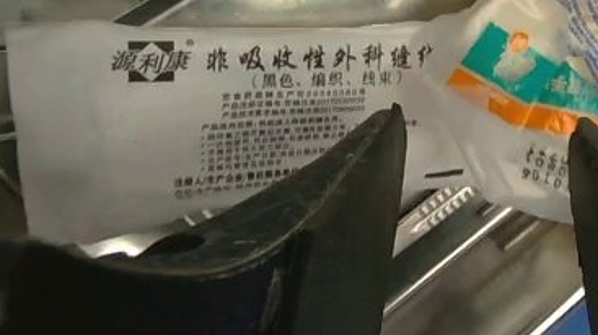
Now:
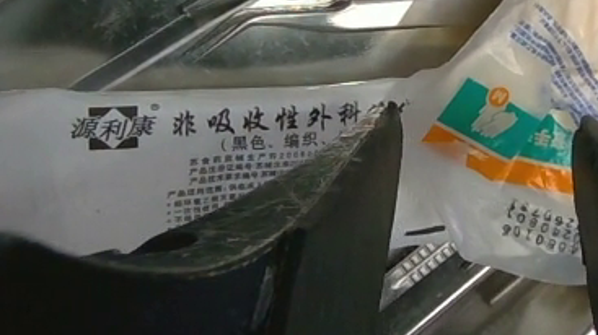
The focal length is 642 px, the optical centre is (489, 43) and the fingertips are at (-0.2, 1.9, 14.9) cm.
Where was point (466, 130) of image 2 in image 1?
[488, 74]
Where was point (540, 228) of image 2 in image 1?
[557, 172]
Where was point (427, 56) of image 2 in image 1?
[449, 1]
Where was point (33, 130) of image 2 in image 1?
[74, 62]
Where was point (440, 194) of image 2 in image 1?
[461, 137]
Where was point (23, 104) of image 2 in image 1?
[66, 36]
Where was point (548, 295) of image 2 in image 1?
[563, 238]
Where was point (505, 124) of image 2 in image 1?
[525, 69]
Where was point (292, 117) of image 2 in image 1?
[319, 57]
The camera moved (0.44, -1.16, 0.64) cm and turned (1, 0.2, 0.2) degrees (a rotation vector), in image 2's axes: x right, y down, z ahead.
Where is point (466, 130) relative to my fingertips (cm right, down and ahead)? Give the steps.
Same point in image 1: (488, 74)
Lens distortion: small
With the camera's turn undone = (488, 74) rotated by (-1, -0.2, -0.2) degrees = (486, 85)
Disparity in y = 85 - 130 = -45 px
Pixels from centre = 85 - 43 = 42 px
Depth = (focal length * move down - pixels from centre * move ahead) / disparity = (642 * (-1.16) - 42 * 0.64) / (-45) = (-744.72 - 26.88) / (-45) = -771.6 / (-45) = 17.1 cm
Right of the camera = (x - centre x) * depth / focal length = (466 - 489) * 17.1 / 642 = -0.6 cm
Down from the camera = (y - centre y) * depth / focal length = (130 - 43) * 17.1 / 642 = 2.3 cm
From the fingertips = (right, down, depth) - fingertips = (-0.6, 2.3, 17.1) - (-0.2, 1.9, 14.9) = (-0.4, 0.4, 2.2) cm
Between the fingers? no
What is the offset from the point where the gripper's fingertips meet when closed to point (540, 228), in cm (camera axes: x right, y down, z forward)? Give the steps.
Same point in image 1: (557, 172)
Lens distortion: small
With the camera's turn undone = (557, 172) rotated by (-1, -0.2, -0.2) degrees = (555, 183)
Disparity in y = 183 - 228 = -45 px
Pixels from centre = 183 - 43 = 140 px
Depth = (focal length * move down - pixels from centre * move ahead) / disparity = (642 * (-1.16) - 140 * 0.64) / (-45) = (-744.72 - 89.6) / (-45) = -834.32 / (-45) = 18.5 cm
Right of the camera = (x - centre x) * depth / focal length = (540 - 489) * 18.5 / 642 = 1.5 cm
Down from the camera = (y - centre y) * depth / focal length = (228 - 43) * 18.5 / 642 = 5.3 cm
From the fingertips = (right, down, depth) - fingertips = (1.5, 5.3, 18.5) - (-0.2, 1.9, 14.9) = (1.7, 3.4, 3.6) cm
Between the fingers? no
